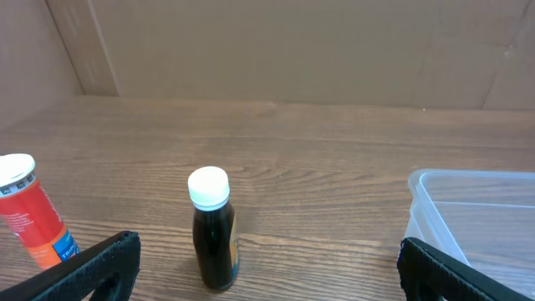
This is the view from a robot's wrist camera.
Input: What is the lateral distance, with direction, from the gripper tips to the white cap near <209, 188>?
Output: 4.2 cm to the left
Input: What's the lateral misalignment of the container near <472, 207> relative to the jaws?
Output: 18.1 cm to the right
Input: Distance from the jaw tips to the container near <472, 207> along the approach axis?
Output: 12.1 cm
Input: Please say distance from gripper finger tip until the dark bottle near <214, 217>.
Output: 11.5 cm
Input: Going 12 cm along the direction the fingers point: short of the white cap near <209, 188> still? Reply YES or NO.
Output: NO
